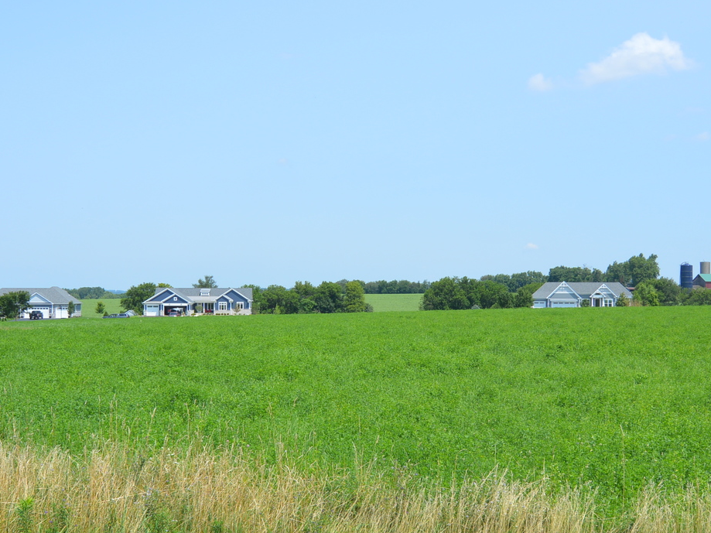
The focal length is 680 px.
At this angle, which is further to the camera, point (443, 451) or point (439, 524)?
point (443, 451)

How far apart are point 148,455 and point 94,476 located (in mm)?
2211

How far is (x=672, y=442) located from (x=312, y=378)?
9.52m

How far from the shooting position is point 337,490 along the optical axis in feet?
24.3

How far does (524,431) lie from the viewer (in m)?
11.7

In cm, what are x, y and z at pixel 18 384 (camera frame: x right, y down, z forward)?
(-835, 296, 1668)

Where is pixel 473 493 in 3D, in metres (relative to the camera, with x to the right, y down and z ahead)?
(1.21, 2.32, 6.82)

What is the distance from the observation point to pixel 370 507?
7013mm

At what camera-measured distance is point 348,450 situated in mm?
10387

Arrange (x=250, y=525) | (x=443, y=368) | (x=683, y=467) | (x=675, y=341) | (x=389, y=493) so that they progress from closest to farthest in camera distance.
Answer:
(x=250, y=525)
(x=389, y=493)
(x=683, y=467)
(x=443, y=368)
(x=675, y=341)

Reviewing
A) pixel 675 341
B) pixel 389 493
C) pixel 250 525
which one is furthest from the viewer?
pixel 675 341

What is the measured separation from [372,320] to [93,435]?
35.4 metres

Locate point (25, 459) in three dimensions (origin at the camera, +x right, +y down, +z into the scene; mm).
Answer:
(-3652, 2152, 7412)

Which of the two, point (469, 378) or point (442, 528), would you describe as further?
point (469, 378)

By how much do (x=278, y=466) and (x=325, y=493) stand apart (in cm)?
81

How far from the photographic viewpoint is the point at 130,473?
23.7 feet

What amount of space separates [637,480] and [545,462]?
1246mm

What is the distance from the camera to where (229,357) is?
2238cm

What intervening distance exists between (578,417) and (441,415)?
8.77 feet

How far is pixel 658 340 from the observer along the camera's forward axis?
27.6 meters

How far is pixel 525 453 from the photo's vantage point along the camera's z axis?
33.7 ft

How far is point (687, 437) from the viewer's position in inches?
448

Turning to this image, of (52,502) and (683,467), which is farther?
(683,467)
